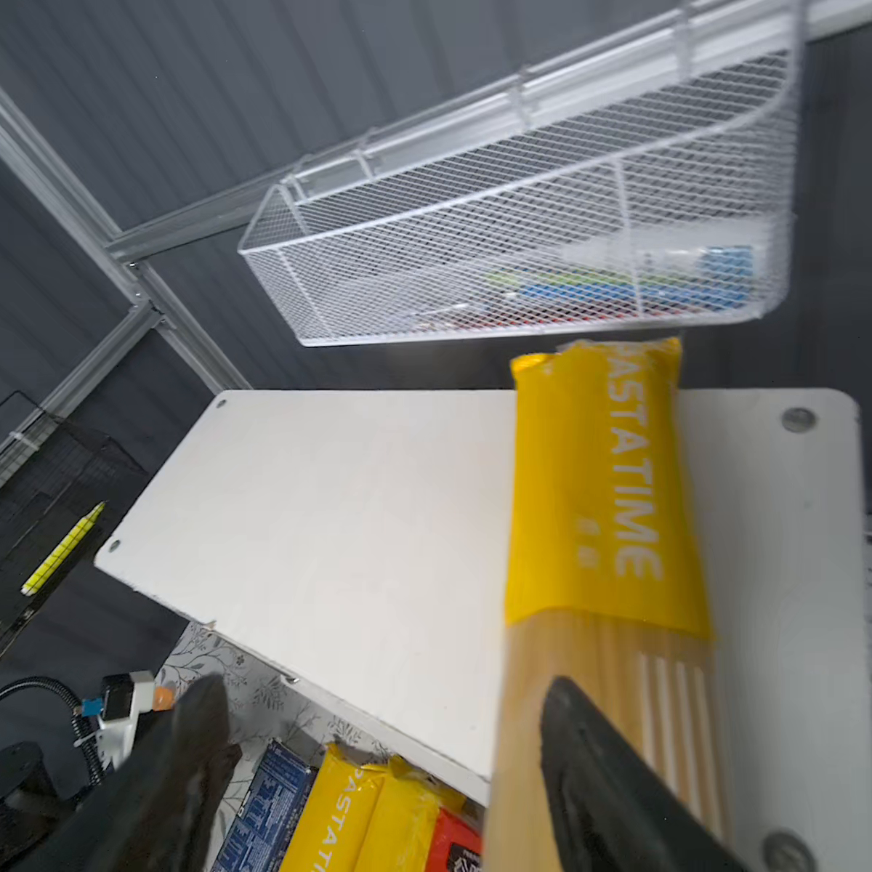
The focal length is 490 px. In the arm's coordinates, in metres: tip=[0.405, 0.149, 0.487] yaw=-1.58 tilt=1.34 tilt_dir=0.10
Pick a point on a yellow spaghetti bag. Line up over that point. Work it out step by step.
Yellow spaghetti bag: at (605, 583)
Going straight down, the gripper lands at: (519, 823)
Gap right in the image ≈ 0.045 m
Gap up in the image ≈ 0.061 m
Image right, in the arm's axes = (cos(yaw), sin(yaw)) = (cos(-1.58), sin(-1.58)) = (-0.009, -1.000)
Image up, in the arm's axes = (-sin(yaw), cos(yaw)) = (1.000, -0.009)
Move = gap right · image right + gap up · image up = 0.045 · (-0.009, -1.000) + 0.061 · (1.000, -0.009) = (0.061, -0.046) m
New position = tip + move = (0.405, 0.149) + (0.061, -0.046) = (0.466, 0.103) m
Distance to move = √(0.061² + (-0.046)²) = 0.076 m
Lined up before moving (within 0.02 m)? 0.076 ≥ 0.02, so no
